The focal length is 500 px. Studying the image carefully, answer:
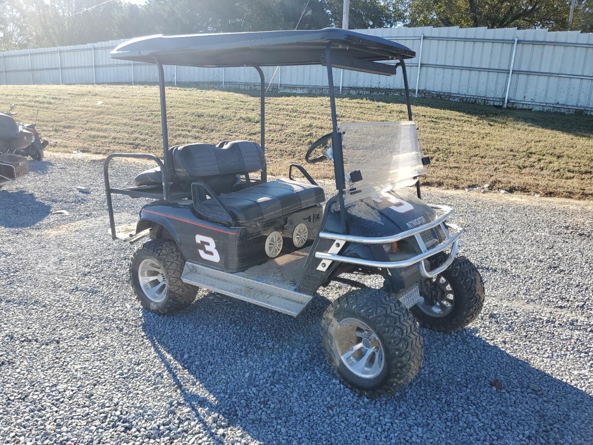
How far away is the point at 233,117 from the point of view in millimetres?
14484

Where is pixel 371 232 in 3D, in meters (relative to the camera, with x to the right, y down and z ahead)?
(0.47, 0.07, 3.16)

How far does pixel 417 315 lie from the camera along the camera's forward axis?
4.02 m

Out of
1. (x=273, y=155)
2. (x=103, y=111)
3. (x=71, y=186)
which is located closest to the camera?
(x=71, y=186)

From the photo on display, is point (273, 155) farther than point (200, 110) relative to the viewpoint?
No

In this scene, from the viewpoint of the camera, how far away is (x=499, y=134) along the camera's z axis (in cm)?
1211

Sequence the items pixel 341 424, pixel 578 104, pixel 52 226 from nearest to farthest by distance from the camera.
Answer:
pixel 341 424 → pixel 52 226 → pixel 578 104

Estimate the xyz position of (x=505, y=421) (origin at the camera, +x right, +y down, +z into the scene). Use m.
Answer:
(1.23, 1.17, 2.93)

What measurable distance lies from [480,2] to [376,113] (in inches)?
464

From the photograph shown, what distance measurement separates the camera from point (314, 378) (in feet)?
10.9

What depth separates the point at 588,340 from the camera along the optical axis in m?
3.87

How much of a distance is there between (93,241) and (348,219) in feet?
13.0

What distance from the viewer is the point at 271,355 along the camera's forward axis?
3.59 metres

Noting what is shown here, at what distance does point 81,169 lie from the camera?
407 inches

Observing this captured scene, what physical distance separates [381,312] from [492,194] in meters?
6.46

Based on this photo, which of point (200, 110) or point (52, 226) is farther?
point (200, 110)

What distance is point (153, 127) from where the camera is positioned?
1427 cm

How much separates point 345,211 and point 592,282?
3.18 m

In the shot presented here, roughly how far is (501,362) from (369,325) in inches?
48.2

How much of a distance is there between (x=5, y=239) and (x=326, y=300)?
4.21 m

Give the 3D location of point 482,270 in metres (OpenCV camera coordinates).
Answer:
(1.96, 0.50, 5.26)

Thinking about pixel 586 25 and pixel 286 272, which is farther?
pixel 586 25

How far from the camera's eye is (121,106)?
1703cm
